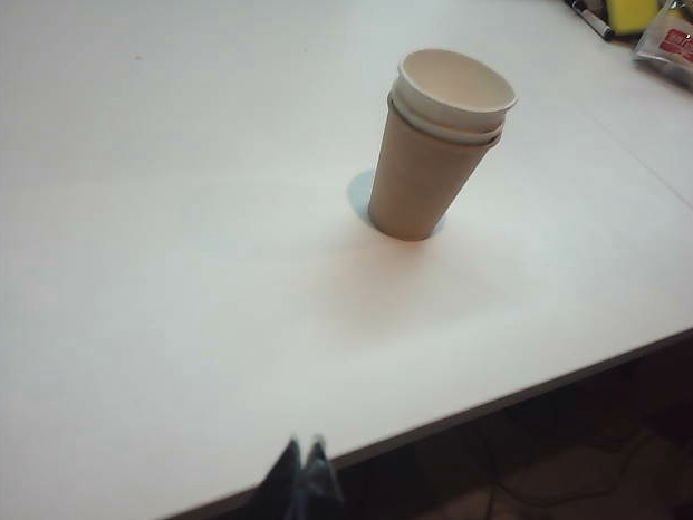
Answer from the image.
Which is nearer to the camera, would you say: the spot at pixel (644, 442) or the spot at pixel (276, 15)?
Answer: The nearer one is the spot at pixel (276, 15).
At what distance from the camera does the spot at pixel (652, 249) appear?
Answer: The depth is 44.1 centimetres.
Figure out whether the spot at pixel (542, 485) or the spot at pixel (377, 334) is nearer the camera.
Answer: Pretty sure it's the spot at pixel (377, 334).
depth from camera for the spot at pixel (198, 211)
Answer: Roughly 34.5 centimetres from the viewpoint.
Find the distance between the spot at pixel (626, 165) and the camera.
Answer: Roughly 53.1 centimetres.
